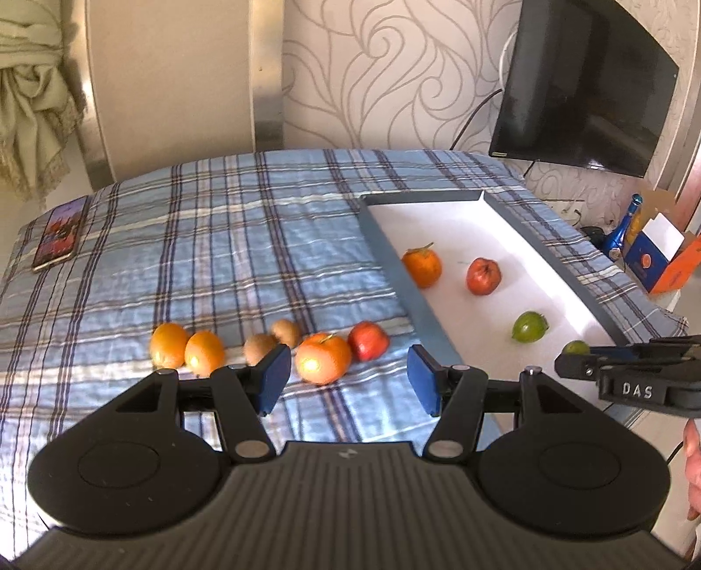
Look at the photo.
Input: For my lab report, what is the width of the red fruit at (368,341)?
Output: Something like 2.8cm.
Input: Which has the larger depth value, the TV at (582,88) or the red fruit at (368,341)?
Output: The TV.
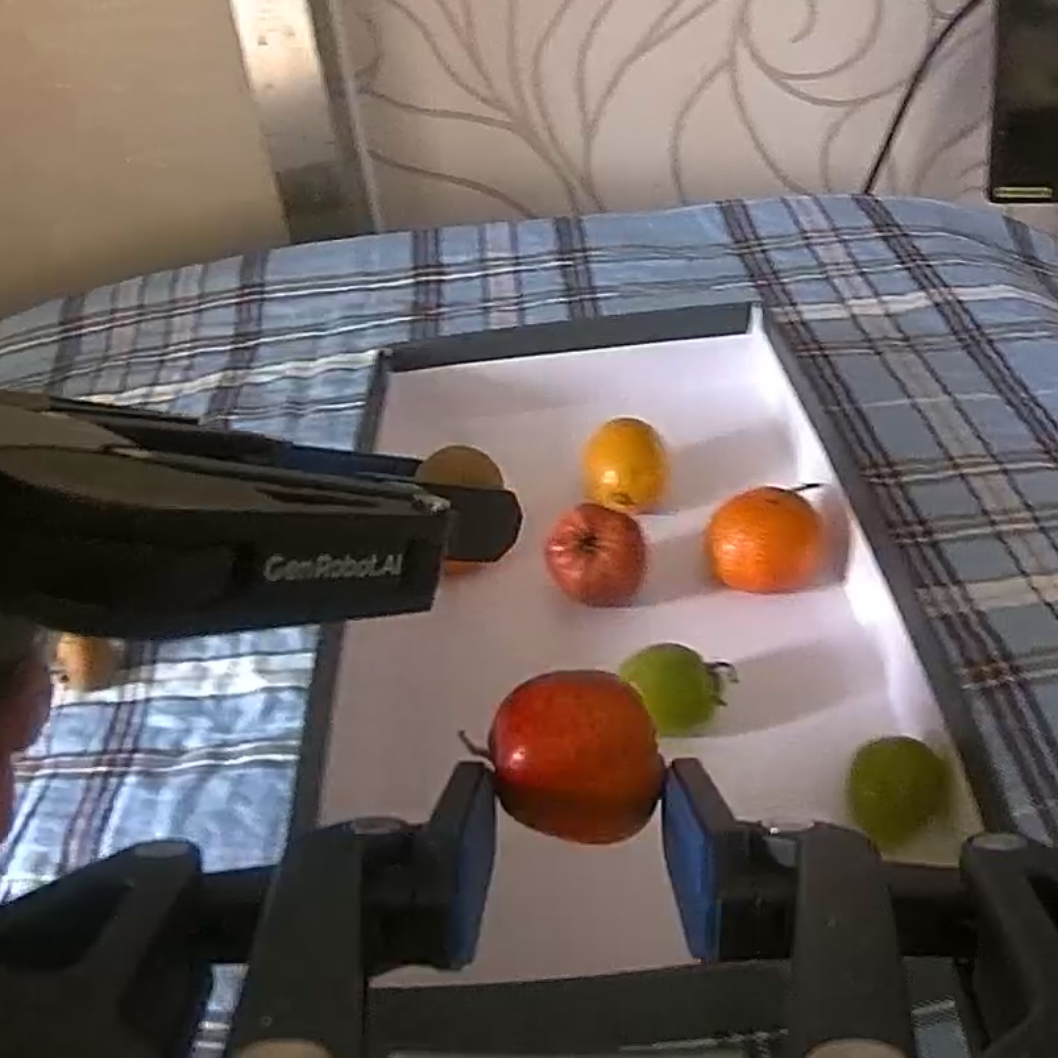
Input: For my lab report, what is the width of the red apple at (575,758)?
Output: Something like 2.5cm.
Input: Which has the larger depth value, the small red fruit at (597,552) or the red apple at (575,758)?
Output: The small red fruit.
